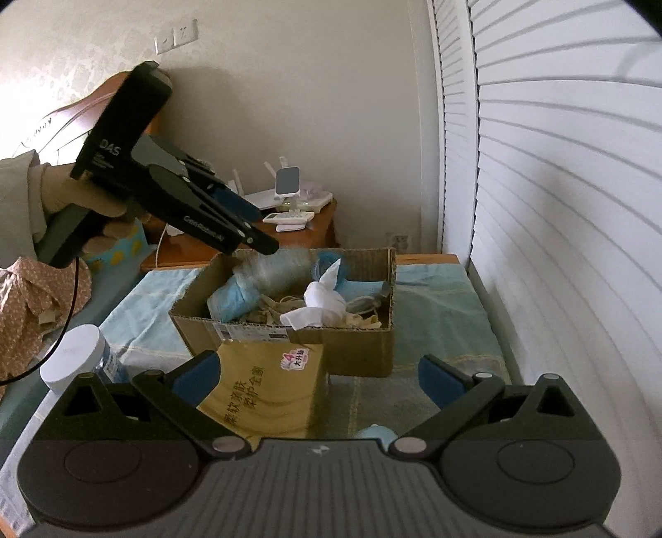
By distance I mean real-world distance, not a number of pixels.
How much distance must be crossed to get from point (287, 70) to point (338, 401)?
89.0cm

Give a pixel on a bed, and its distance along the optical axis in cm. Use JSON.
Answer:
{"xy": [438, 289], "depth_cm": 37.6}

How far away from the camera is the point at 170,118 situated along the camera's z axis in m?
0.876

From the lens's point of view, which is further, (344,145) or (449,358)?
(344,145)

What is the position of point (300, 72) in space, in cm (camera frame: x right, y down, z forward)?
(-5.2, -62.3, 74.8)

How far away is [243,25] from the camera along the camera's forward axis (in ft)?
2.164

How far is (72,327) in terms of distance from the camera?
1.864ft

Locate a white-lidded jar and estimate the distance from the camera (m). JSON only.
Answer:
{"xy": [74, 356], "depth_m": 0.248}

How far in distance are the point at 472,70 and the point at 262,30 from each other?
2.276 feet

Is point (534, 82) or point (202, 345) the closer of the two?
point (534, 82)

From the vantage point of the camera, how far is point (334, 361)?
272 mm

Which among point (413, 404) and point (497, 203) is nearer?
point (413, 404)

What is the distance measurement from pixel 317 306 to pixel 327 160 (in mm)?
752

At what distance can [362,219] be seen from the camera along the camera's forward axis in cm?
99.8

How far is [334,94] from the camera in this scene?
0.782 m

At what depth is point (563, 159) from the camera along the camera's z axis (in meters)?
0.162

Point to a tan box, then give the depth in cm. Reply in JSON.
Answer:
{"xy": [265, 389], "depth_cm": 21.1}

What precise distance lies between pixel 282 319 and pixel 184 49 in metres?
1.007

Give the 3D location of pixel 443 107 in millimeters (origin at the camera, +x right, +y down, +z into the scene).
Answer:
(342, -480, 687)

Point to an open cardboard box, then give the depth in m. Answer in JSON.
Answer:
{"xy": [351, 347], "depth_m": 0.257}

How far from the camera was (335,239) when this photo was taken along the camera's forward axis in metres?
1.046
